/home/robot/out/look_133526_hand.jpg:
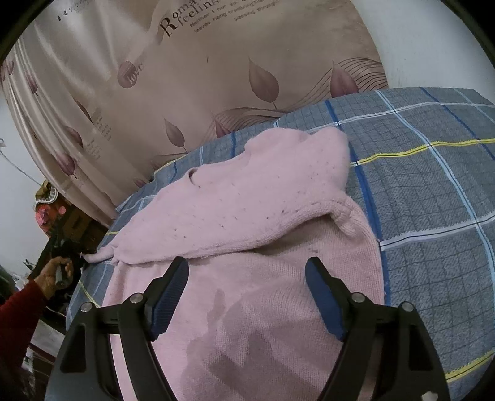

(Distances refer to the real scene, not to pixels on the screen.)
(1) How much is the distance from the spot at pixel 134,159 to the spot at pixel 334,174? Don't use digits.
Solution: Sixty-three centimetres.
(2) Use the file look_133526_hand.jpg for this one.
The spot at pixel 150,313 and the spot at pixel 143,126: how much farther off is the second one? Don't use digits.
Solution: Thirty-nine centimetres.
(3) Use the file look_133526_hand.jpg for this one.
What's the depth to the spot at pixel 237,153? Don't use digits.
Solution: Thirty-seven centimetres.
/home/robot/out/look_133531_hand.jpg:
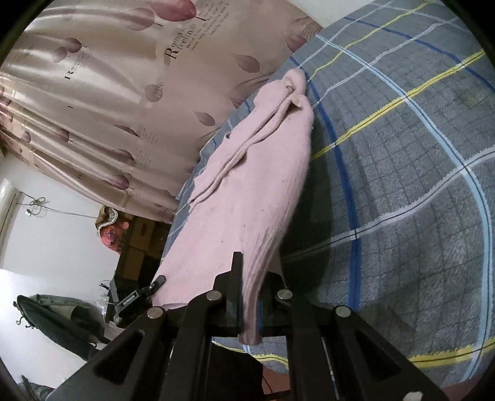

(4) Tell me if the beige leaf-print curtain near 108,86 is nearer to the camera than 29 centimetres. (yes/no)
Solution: No.
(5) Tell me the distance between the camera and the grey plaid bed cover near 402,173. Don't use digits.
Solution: Eleven centimetres.
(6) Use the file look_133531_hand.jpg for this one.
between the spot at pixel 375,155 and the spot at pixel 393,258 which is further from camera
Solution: The spot at pixel 375,155.
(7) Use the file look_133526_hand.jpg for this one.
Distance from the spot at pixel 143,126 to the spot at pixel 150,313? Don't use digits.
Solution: Fifty-four centimetres.
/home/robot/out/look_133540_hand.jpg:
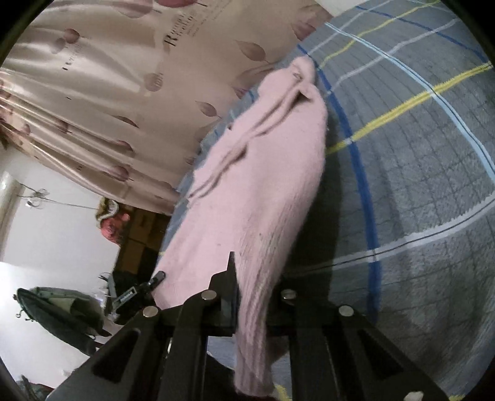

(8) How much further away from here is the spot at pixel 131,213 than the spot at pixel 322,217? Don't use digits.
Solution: One hundred eight centimetres.
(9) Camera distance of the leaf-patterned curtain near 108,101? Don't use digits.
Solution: Fifty-three centimetres.
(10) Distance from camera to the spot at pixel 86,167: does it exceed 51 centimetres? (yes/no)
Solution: Yes.
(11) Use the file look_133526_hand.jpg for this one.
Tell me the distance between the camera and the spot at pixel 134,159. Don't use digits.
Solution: Fifty-six centimetres.
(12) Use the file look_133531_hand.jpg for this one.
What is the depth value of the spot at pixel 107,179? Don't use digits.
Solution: Ninety-three centimetres.
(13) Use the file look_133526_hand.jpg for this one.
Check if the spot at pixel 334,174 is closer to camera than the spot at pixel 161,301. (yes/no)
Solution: No.
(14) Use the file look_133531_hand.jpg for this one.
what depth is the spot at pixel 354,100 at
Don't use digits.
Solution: Eighteen centimetres.
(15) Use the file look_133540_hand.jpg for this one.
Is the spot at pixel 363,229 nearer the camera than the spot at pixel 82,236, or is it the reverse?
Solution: The spot at pixel 363,229.
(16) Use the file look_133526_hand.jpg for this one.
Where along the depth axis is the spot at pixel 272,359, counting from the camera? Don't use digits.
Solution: Ten centimetres.
